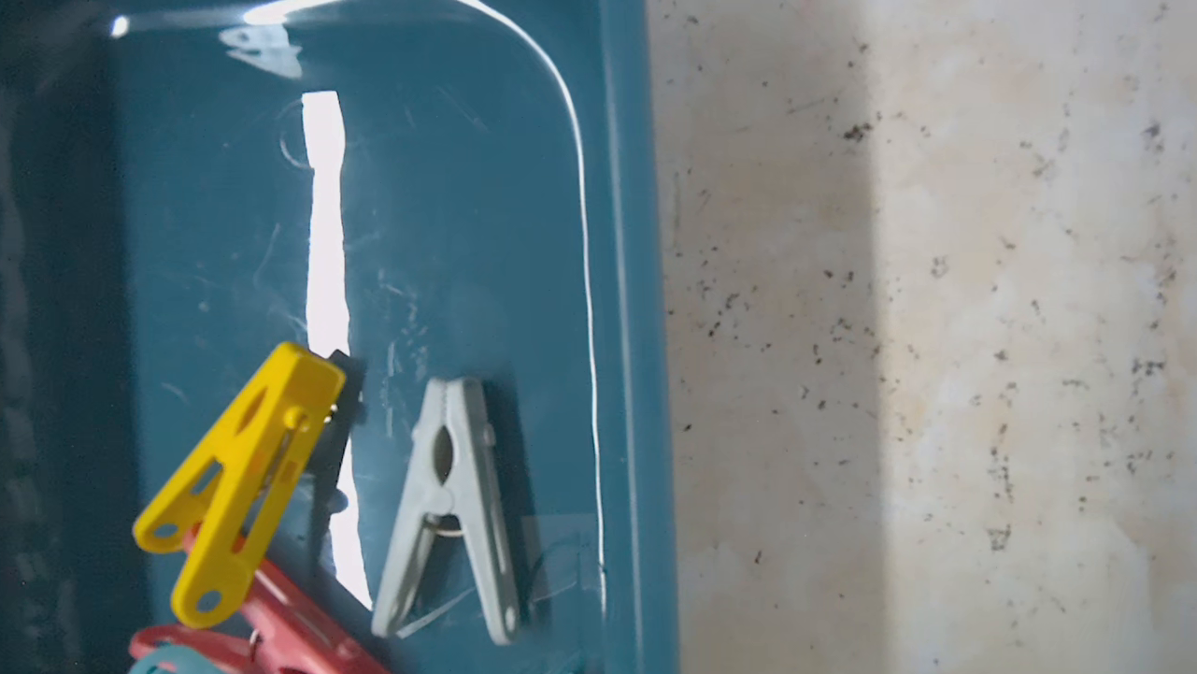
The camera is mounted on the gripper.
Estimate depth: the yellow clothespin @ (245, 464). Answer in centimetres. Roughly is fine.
13
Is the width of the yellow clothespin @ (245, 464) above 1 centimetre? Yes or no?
Yes
